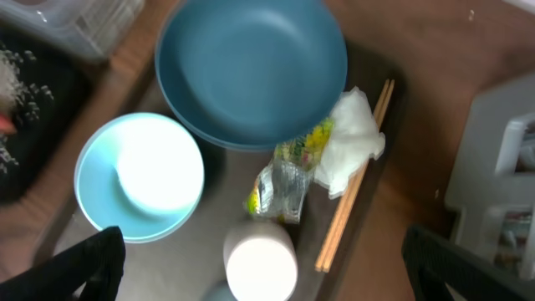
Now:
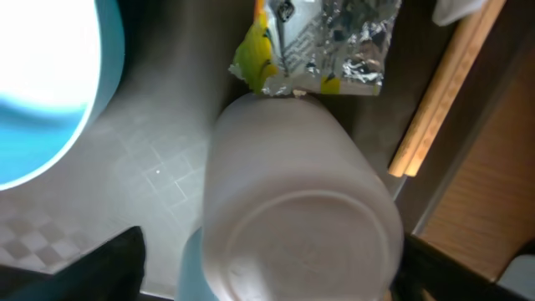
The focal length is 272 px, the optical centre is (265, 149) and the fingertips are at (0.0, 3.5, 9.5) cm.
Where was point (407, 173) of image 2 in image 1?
[323, 268]
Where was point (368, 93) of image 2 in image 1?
[296, 222]
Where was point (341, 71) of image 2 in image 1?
[284, 211]
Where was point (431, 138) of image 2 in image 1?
[333, 247]
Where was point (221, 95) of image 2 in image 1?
[239, 216]
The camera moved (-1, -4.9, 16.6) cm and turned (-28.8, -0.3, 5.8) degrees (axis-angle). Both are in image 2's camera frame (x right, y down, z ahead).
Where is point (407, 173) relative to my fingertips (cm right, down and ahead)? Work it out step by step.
Same point in image 1: (323, 268)
Lens distortion: small
With the camera's turn undone = (323, 268) rotated by (28.8, 0.3, -5.8) degrees = (324, 119)
Parallax in x = 324 − 407 = -83 px
Pixels from centre = 324 − 265 = 59 px
Depth = (focal length × move right − pixels from centre × move ahead) / parallax = (272 × (-1) − 59 × 16.6) / (-83) = (-272 − 979.4) / (-83) = -1251.4 / (-83) = 15.1 cm
Right of the camera = (x − centre x) × depth / focal length = (407 − 265) × 15.1 / 272 = 7.9 cm
Down from the camera = (y − centre y) × depth / focal length = (173 − 149) × 15.1 / 272 = 1.3 cm
From the fingertips = (right, down, depth) − fingertips = (7.9, 1.3, 15.1) − (0.0, 3.5, 9.5) = (7.9, -2.2, 5.6) cm
Is that point where the fingertips would close? no
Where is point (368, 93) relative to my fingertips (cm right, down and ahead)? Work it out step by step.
Same point in image 1: (296, 222)
Lens distortion: small
With the camera's turn undone = (296, 222) rotated by (28.8, 0.3, -5.8) degrees = (298, 79)
Parallax in x = 298 − 368 = -70 px
Pixels from centre = 298 − 265 = 33 px
Depth = (focal length × move right − pixels from centre × move ahead) / parallax = (272 × (-1) − 33 × 16.6) / (-70) = (-272 − 547.8) / (-70) = -819.8 / (-70) = 11.7 cm
Right of the camera = (x − centre x) × depth / focal length = (368 − 265) × 11.7 / 272 = 4.4 cm
Down from the camera = (y − centre y) × depth / focal length = (93 − 149) × 11.7 / 272 = -2.4 cm
From the fingertips = (right, down, depth) − fingertips = (4.4, -2.4, 11.7) − (0.0, 3.5, 9.5) = (4.4, -5.9, 2.2) cm
Is that point where the fingertips would close? no
